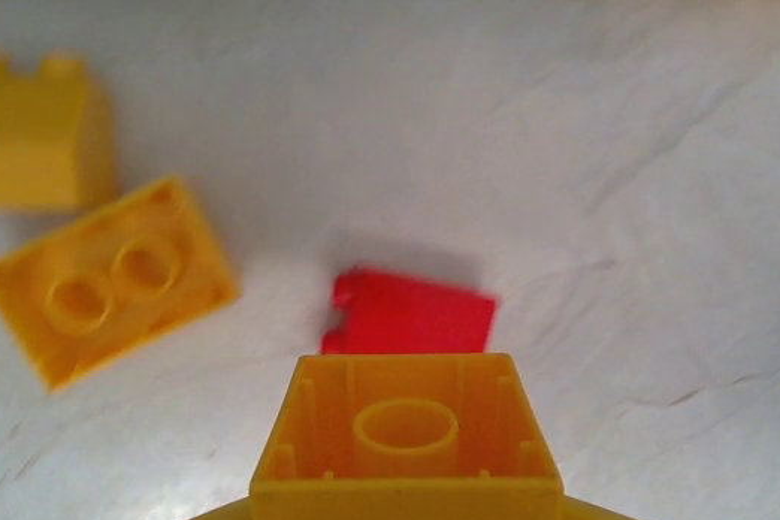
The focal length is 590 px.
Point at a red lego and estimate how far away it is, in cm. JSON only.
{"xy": [396, 314], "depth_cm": 15.2}
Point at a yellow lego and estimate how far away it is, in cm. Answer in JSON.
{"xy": [20, 141], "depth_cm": 11.5}
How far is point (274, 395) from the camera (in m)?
0.165
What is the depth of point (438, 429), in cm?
7.4
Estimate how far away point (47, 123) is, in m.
0.119
